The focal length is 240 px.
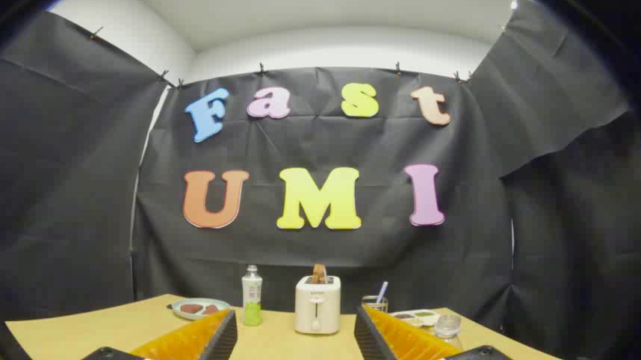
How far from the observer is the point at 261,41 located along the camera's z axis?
5.906ft

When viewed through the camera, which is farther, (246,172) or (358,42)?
(358,42)

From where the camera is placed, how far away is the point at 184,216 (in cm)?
95.0

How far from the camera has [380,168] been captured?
1.037 m

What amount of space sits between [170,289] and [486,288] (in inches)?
55.20

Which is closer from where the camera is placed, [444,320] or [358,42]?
[444,320]

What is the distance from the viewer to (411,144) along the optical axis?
1.065m

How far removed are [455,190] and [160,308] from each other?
1.277 meters

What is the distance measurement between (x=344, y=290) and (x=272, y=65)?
149.4 centimetres

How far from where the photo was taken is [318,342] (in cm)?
46.9

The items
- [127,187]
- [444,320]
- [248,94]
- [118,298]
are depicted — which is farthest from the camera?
[248,94]

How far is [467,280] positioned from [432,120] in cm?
86.6

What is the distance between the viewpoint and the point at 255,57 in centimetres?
168.5

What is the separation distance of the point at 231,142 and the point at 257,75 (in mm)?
559

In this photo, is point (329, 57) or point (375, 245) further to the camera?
point (329, 57)

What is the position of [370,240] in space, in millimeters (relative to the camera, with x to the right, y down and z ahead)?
(199, 269, 906)

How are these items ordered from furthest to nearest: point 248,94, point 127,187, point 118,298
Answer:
1. point 248,94
2. point 127,187
3. point 118,298

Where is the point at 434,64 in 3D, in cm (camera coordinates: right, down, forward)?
(82.9, -99.0, 139.3)

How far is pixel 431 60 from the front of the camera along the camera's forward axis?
1424 mm

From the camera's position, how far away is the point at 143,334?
33.7 cm

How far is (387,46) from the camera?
59.58 inches

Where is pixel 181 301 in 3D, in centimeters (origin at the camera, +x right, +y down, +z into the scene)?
(-47.4, 45.9, 61.5)

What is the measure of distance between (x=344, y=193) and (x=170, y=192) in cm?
81.4
